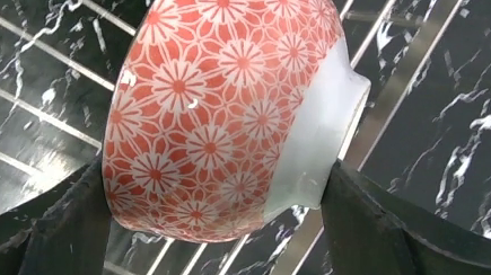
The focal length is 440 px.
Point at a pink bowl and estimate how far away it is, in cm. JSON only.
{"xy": [237, 104], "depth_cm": 11.4}
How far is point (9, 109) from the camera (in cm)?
24.6
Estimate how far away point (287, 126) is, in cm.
11.9
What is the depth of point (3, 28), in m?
0.238
